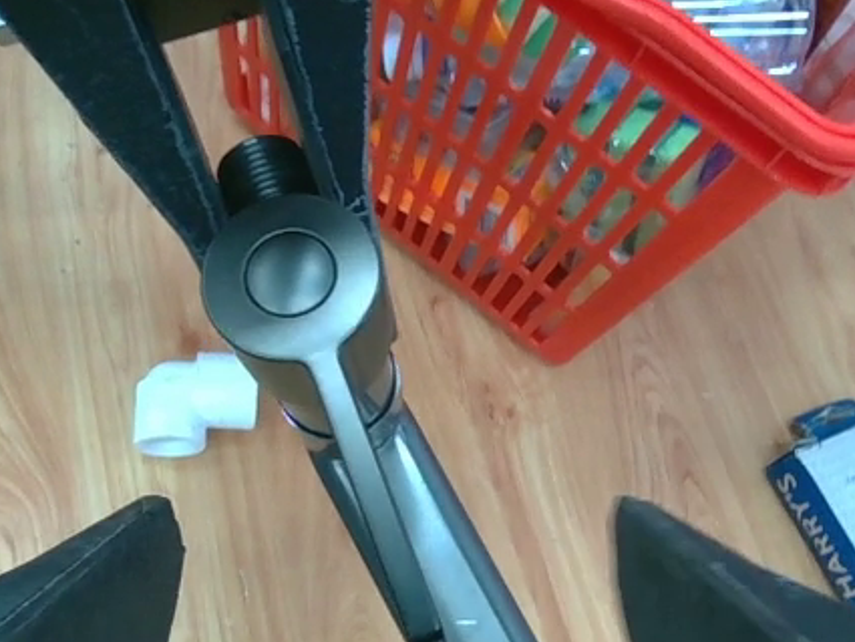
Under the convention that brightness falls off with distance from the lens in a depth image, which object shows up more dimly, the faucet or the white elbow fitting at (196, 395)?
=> the white elbow fitting
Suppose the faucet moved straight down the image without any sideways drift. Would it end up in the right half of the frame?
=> no
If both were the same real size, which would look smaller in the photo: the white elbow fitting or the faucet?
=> the white elbow fitting
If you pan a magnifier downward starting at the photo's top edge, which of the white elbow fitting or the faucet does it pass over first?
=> the faucet
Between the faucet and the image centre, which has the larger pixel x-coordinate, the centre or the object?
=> the centre
